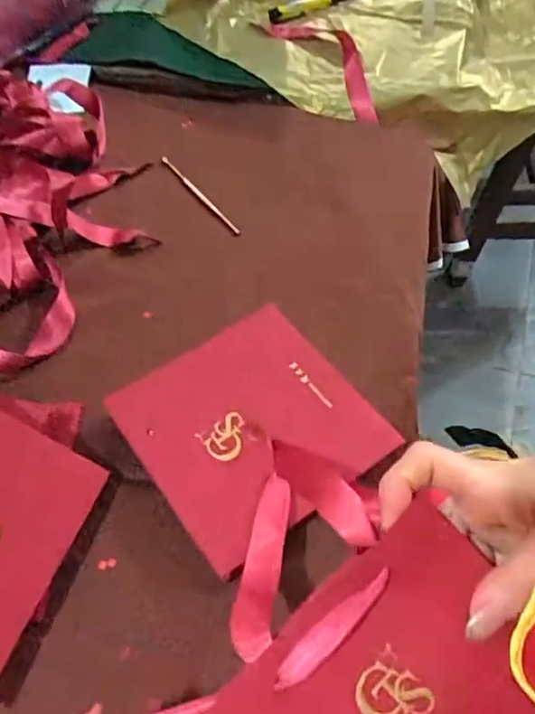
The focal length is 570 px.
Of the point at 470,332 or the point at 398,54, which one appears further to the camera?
the point at 470,332

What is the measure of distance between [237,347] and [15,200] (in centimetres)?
23.9

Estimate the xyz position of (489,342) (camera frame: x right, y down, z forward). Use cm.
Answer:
(38.6, -2.4, 99.5)

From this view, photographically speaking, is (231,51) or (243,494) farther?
(231,51)

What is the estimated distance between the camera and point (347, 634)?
24.7cm

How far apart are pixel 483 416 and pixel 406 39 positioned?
1.890 ft

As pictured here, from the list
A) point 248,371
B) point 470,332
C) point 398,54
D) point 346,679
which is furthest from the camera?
point 470,332

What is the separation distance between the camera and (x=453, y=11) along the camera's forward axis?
607mm

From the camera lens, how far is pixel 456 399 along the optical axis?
0.939m

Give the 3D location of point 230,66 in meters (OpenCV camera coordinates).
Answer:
(-0.037, -0.293, 0.578)

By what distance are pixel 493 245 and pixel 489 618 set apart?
0.896m

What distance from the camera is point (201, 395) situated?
1.246 feet

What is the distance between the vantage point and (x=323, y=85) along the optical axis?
566 millimetres

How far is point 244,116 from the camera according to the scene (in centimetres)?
56.9

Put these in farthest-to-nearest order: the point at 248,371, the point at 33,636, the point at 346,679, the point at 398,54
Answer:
the point at 398,54, the point at 248,371, the point at 33,636, the point at 346,679

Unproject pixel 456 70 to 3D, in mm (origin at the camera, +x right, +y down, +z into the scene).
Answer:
(192, -291, 580)

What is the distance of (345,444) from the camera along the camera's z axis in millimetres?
360

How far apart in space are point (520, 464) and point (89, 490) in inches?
9.64

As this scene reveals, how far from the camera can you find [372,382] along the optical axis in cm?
42.1

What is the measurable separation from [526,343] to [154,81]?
2.444 feet

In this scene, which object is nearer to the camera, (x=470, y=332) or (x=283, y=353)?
(x=283, y=353)

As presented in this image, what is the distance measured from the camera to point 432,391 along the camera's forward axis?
94.3cm

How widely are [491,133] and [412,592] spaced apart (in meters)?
0.541
